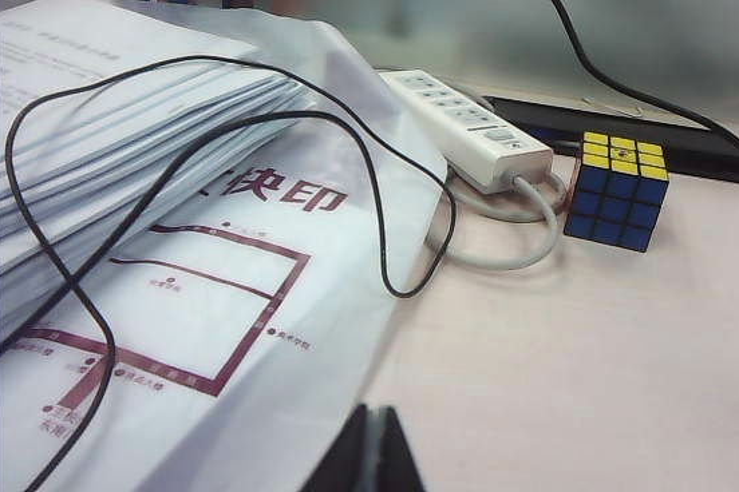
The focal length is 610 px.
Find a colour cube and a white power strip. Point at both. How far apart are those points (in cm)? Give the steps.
Colour cube: pixel (620, 178), depth: about 40.1 cm
White power strip: pixel (481, 145), depth: about 44.3 cm
Gap in the image plane: about 9.2 cm
Depth gap = 44.3 - 40.1 = 4.2 cm
Straight-line distance = sqrt(gap in the image plane^2 + depth gap^2) = sqrt(9.2^2 + 4.2^2) = 10.1 cm
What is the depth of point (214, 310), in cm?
28.8
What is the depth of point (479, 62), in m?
0.671
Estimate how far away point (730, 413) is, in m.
0.306
